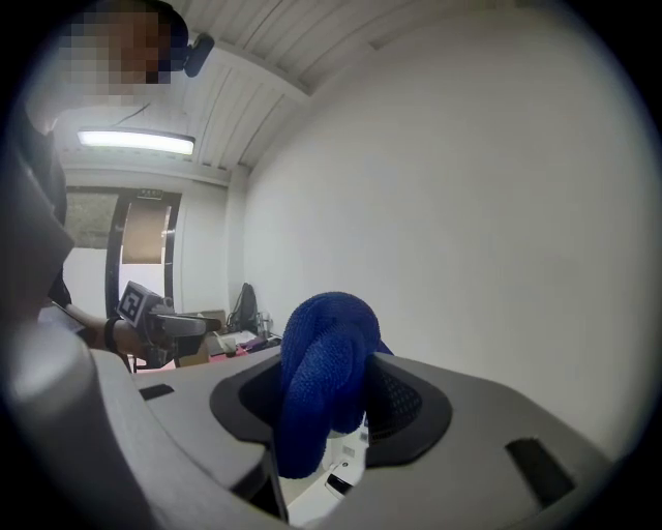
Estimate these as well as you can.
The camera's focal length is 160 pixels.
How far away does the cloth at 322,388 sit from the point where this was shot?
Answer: 6.5cm.
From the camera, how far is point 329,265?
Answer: 69.6cm.
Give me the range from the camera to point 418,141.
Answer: 42.1cm.
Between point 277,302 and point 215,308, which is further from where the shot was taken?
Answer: Point 215,308.
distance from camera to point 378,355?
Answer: 8.4cm.
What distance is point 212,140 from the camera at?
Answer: 115.8cm.
